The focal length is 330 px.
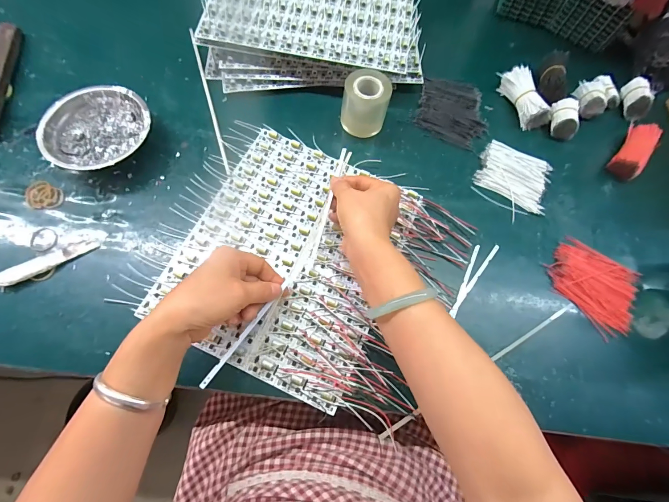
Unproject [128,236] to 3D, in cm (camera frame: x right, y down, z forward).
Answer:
(-25.1, -1.8, 39.8)

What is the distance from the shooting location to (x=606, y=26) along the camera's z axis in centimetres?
52.1

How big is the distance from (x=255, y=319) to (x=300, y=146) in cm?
24.9

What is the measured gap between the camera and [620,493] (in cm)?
47.9

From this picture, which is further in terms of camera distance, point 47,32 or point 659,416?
point 47,32

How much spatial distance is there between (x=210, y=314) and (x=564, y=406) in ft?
1.25

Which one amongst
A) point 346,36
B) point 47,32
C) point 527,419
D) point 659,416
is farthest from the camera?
point 47,32

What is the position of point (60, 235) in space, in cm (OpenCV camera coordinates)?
(-33.1, -1.9, 39.4)

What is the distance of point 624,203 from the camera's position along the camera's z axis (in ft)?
1.51

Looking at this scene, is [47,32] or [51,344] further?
[47,32]

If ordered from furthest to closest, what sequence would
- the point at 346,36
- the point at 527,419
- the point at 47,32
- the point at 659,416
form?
1. the point at 47,32
2. the point at 346,36
3. the point at 659,416
4. the point at 527,419

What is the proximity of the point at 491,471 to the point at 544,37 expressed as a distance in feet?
2.24

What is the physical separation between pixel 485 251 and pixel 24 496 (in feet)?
1.61

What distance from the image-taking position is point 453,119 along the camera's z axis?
0.49 metres

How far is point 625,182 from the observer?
467mm

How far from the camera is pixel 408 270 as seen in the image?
0.989ft

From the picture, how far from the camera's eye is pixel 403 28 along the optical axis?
47.1 centimetres

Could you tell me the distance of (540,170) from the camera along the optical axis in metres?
0.46

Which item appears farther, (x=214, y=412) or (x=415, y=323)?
(x=214, y=412)

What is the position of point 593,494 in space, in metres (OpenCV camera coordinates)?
(0.379, 0.355, 0.478)

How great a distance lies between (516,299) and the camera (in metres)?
0.40

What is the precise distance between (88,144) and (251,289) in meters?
0.33

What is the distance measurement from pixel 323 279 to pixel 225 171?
0.20 meters
